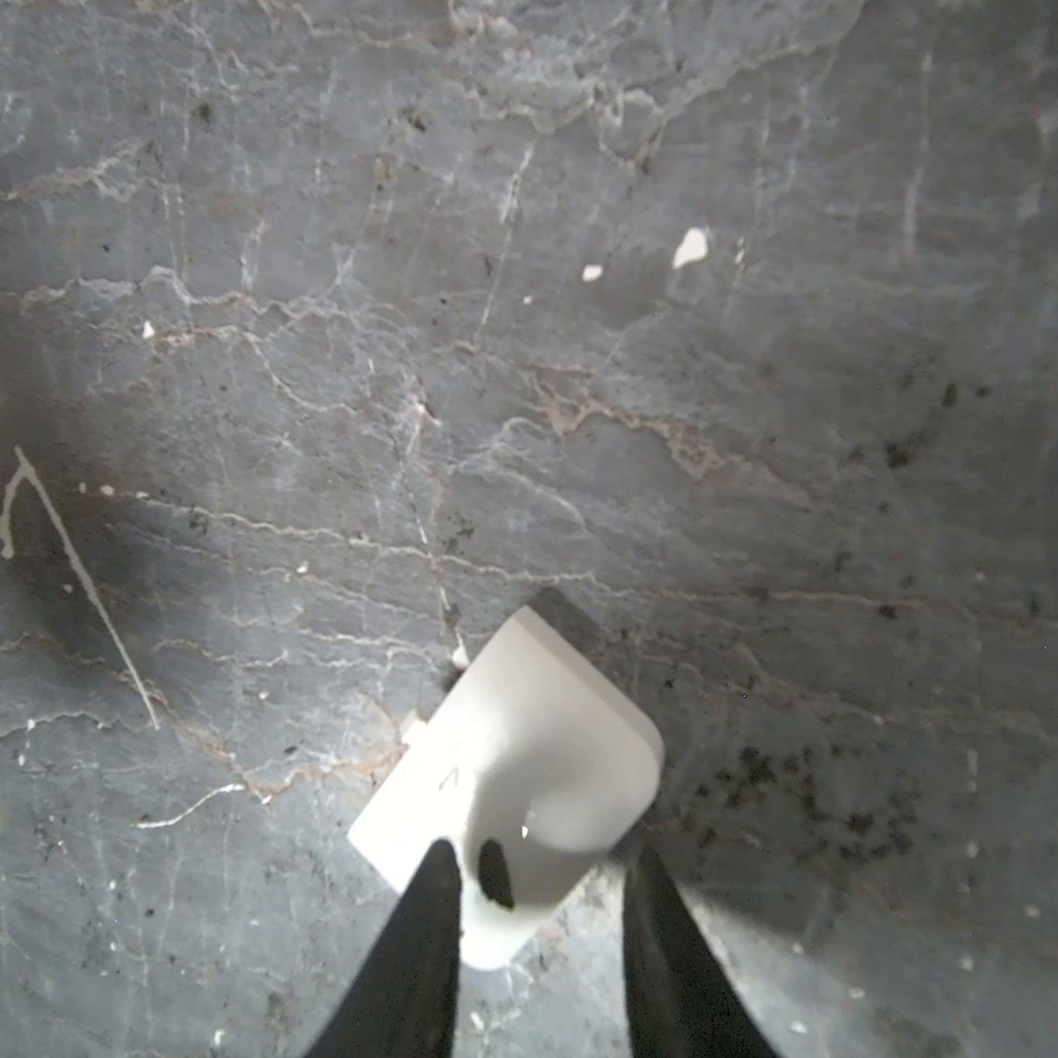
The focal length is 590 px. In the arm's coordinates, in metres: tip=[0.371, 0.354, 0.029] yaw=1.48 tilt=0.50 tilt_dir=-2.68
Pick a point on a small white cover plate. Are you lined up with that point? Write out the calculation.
Small white cover plate: pixel (538, 726)
Going straight down, the gripper lands at: (542, 857)
Error right in the image ≈ 0.000 m
Error up in the image ≈ 0.020 m
Image right, in the arm's axes = (cos(yaw), sin(yaw)) = (cos(1.48), sin(1.48)) = (0.091, 0.996)
Image up, in the arm's axes = (-sin(yaw), cos(yaw)) = (-0.996, 0.091)
Move = error right × image right + error up × image up = 0.000 × (0.091, 0.996) + 0.020 × (-0.996, 0.091) = (-0.020, 0.002) m
Goal = tip + move = (0.371, 0.354) + (-0.020, 0.002) = (0.351, 0.356) m
Distance to move = √((-0.020)² + 0.002²) = 0.02010 m
Lined up (within 0.02 m)? 0.02010 ≥ 0.02, so no
